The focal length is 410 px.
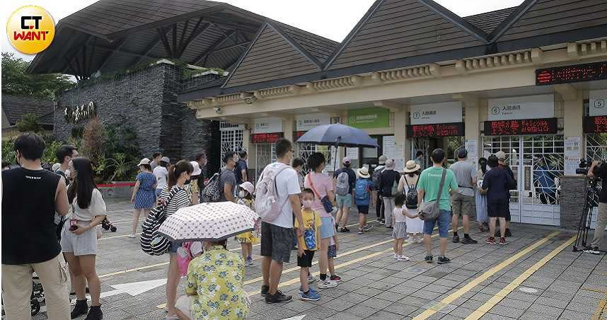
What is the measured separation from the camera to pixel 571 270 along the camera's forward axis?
617cm

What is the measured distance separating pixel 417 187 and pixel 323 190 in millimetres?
1870

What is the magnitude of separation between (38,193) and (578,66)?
994 cm

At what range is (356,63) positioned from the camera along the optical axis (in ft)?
42.7

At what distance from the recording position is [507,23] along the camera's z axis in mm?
10445

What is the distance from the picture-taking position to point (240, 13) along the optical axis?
22125 millimetres

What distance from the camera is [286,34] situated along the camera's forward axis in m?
16.2

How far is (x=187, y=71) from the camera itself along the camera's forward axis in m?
20.2

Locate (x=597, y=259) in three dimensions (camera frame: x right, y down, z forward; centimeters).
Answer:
(484, 163, 677)

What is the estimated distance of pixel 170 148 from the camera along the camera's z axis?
1966 centimetres

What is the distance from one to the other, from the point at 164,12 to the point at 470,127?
17174 mm

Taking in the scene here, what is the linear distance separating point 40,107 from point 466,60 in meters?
39.0

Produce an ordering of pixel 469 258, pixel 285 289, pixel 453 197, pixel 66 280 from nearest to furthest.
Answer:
pixel 66 280 → pixel 285 289 → pixel 469 258 → pixel 453 197

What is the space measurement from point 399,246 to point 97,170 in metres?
16.6

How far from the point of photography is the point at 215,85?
17.2m

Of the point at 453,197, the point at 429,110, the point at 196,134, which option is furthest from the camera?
the point at 196,134

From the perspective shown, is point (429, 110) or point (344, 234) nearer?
point (344, 234)

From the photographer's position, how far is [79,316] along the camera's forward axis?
4.38m

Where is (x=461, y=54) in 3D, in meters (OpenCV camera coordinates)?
(3.86, -2.57, 10.06)

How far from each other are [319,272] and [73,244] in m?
3.20

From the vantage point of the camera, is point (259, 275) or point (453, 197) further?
point (453, 197)

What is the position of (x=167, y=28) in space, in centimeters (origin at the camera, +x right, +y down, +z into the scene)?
(-749, -722, 2266)

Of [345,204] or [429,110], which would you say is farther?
[429,110]
